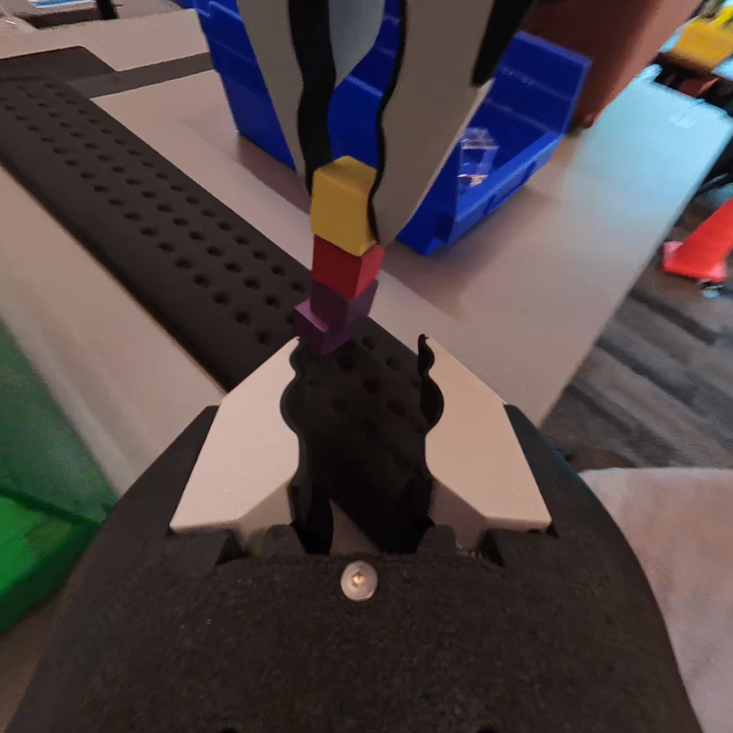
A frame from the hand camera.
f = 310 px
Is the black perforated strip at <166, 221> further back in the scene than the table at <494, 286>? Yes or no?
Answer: no
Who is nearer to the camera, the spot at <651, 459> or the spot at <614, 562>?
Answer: spot at <614, 562>
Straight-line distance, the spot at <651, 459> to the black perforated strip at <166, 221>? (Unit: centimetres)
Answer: 183.4
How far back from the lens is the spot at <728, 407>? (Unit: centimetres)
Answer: 150.0
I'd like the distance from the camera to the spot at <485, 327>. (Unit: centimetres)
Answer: 24.7
